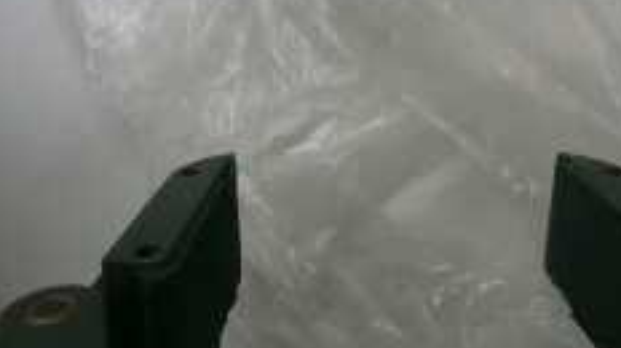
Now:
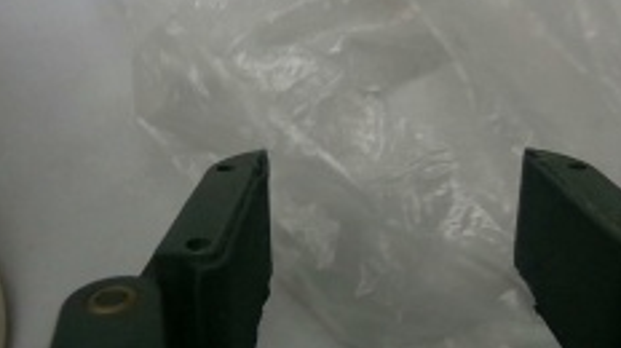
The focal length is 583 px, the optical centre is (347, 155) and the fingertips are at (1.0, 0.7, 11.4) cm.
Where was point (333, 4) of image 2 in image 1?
[339, 109]
